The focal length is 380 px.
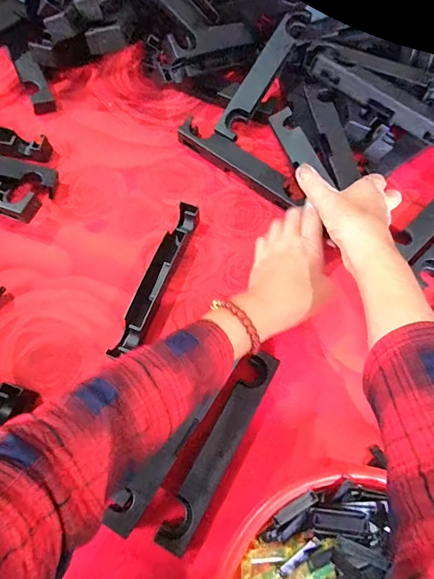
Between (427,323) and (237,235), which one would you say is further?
(237,235)

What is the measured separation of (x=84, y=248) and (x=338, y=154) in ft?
1.08

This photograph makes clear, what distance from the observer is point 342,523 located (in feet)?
1.10

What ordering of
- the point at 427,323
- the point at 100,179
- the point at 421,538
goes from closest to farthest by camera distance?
1. the point at 421,538
2. the point at 427,323
3. the point at 100,179

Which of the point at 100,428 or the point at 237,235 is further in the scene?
the point at 237,235

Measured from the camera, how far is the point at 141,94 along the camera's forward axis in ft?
1.80

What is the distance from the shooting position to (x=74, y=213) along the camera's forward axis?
467mm

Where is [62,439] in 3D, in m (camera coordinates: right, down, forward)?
(-0.099, 0.096, 0.242)

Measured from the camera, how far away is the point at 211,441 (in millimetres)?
361

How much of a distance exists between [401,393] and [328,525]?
0.517 feet

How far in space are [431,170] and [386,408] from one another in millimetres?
381

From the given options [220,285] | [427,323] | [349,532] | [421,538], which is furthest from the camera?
[220,285]

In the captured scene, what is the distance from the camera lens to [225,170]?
50.1 centimetres

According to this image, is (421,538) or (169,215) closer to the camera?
(421,538)

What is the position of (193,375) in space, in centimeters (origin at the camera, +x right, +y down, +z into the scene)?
(-1.8, 6.7, 29.1)

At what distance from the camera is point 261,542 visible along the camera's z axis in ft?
1.13

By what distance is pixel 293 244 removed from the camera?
0.39 metres

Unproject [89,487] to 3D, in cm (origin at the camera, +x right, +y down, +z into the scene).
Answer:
(-8.0, 12.4, 23.8)

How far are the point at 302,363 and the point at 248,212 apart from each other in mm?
198

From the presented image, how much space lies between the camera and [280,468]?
0.37 metres

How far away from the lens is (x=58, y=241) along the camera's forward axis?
45.2cm

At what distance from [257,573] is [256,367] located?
0.583 ft

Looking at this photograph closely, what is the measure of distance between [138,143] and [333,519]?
487 mm
